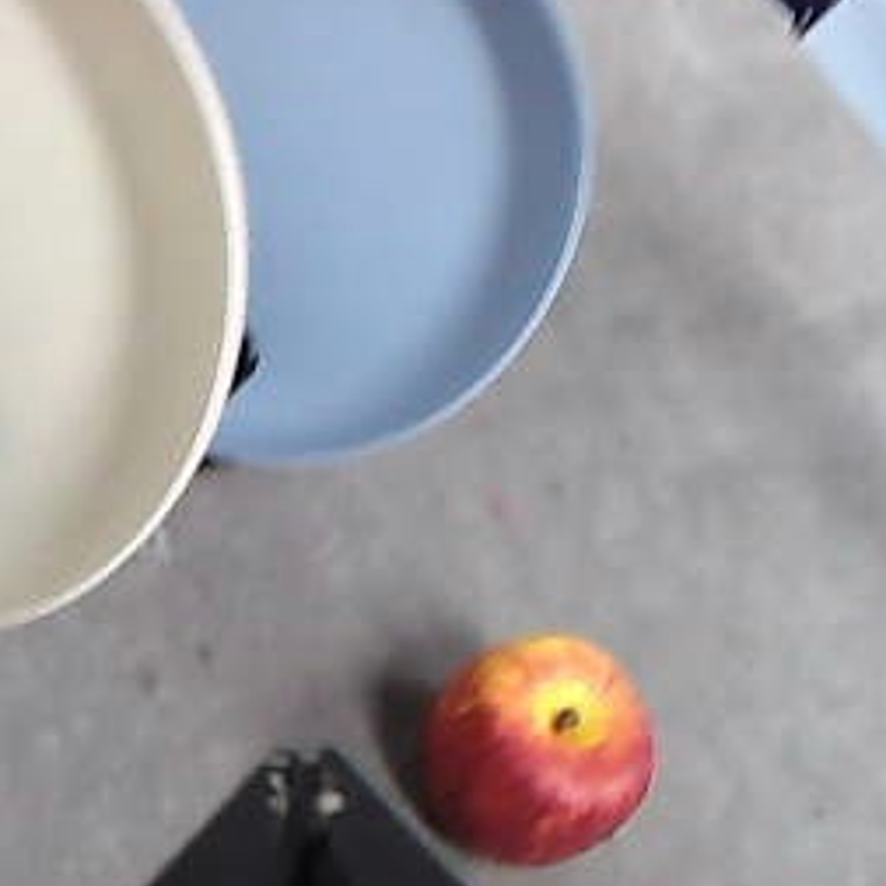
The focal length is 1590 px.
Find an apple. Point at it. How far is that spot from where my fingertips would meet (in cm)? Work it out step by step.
Where the fingertips would meet: at (301, 806), depth ≈ 13.3 cm
Apple: at (537, 730), depth ≈ 49.4 cm
Forward = object depth - fingertip depth = 49.4 - 13.3 = 36.1 cm
Right of the fingertips ≈ 7.3 cm
Down from the fingertips ≈ 4.9 cm
Total distance = √(forward² + right² + down²) = √(36.1² + 7.3² + 4.9²) = 37.2 cm
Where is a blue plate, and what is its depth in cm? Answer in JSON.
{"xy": [390, 47], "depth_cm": 50.4}
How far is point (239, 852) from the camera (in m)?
0.110
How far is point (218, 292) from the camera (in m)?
0.368
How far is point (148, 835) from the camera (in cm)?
47.5
